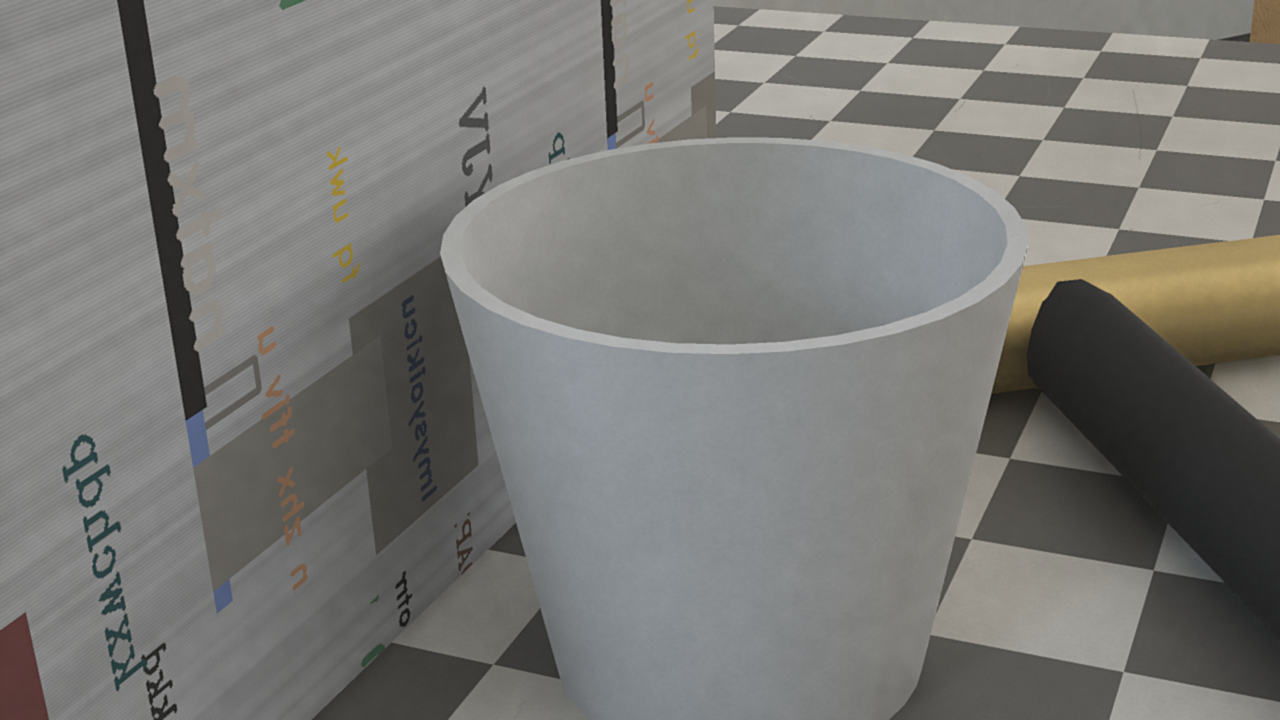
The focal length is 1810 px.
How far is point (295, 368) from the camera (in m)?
0.28
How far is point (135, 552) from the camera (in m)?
0.25
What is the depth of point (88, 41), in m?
0.23
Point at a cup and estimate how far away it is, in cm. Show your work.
Pixel: (737, 457)
Edges: (490, 428), (981, 428)
Apparent size = 981 - 490 = 491 px
True size ≈ 7.3 cm
Distance = focal length · true size / apparent size = 1810 · 7.3 / 491 = 26.9 cm
